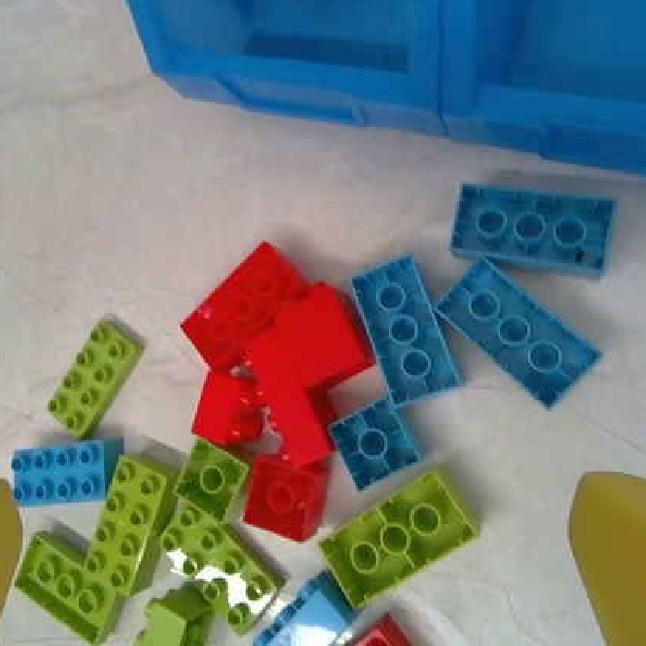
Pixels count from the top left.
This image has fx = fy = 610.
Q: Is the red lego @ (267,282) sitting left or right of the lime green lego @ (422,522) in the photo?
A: left
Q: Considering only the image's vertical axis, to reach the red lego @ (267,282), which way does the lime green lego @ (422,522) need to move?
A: up
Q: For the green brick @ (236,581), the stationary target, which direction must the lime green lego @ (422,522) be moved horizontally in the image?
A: left
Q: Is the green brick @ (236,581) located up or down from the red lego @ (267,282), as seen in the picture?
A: down
